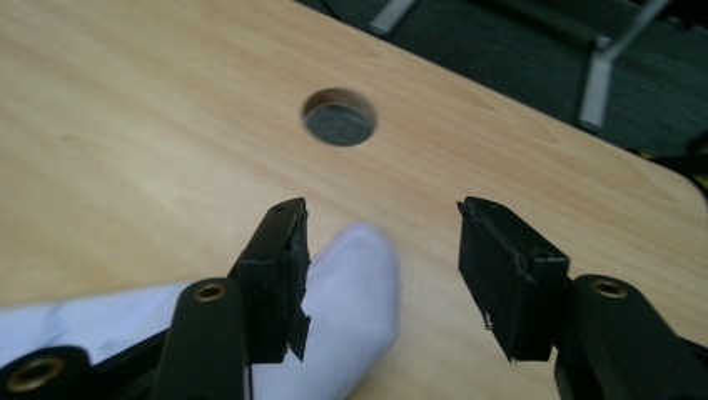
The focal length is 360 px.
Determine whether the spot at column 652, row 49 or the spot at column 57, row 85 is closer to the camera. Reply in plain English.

For the spot at column 652, row 49 versus the spot at column 57, row 85, closer to the camera is the spot at column 57, row 85.

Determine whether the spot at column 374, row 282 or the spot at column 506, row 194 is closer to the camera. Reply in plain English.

For the spot at column 374, row 282 versus the spot at column 506, row 194, closer to the camera is the spot at column 374, row 282.

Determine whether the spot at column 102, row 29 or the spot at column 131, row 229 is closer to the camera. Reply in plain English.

For the spot at column 102, row 29 versus the spot at column 131, row 229, closer to the camera is the spot at column 131, row 229.

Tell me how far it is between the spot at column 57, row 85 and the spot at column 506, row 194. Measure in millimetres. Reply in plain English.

The direct distance between the spot at column 57, row 85 and the spot at column 506, row 194 works out to 282 mm.

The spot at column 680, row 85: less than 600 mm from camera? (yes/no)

no

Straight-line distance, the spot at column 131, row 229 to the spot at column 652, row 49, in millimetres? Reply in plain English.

distance from the spot at column 131, row 229 to the spot at column 652, row 49 is roughly 1822 mm

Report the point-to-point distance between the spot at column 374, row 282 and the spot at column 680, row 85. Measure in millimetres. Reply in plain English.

The 3D distance between the spot at column 374, row 282 and the spot at column 680, row 85 comes to 1666 mm.

